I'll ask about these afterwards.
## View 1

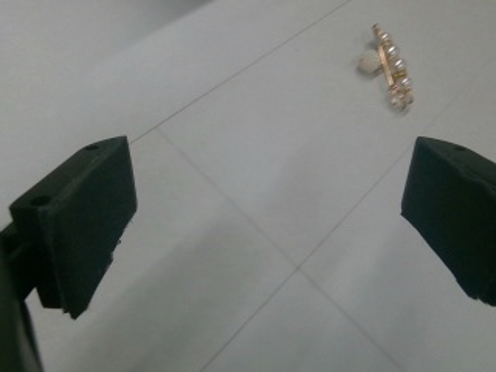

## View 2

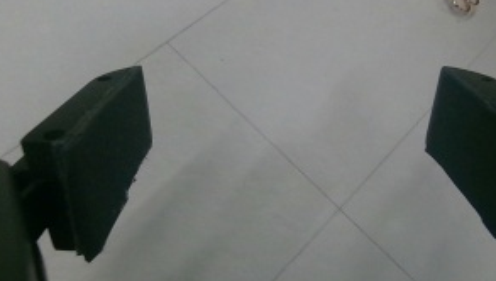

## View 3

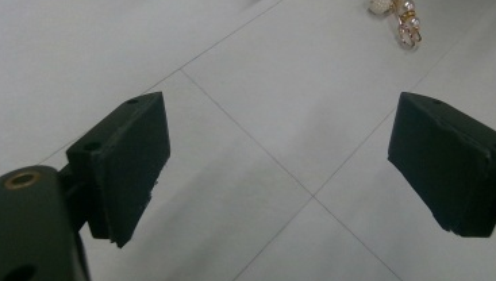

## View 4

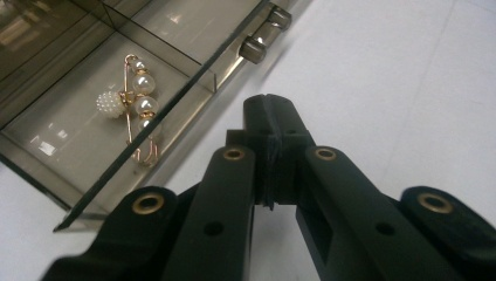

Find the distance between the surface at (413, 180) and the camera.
Approx. 12.0 cm
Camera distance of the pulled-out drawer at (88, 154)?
Approx. 11.4 cm
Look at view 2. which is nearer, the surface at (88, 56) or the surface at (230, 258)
The surface at (230, 258)
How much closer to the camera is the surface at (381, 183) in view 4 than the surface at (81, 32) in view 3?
4.5 cm
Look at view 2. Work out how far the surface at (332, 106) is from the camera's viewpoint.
Approx. 13.8 cm
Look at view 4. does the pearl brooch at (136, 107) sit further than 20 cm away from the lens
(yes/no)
No
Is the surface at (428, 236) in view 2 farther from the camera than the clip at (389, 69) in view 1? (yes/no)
No
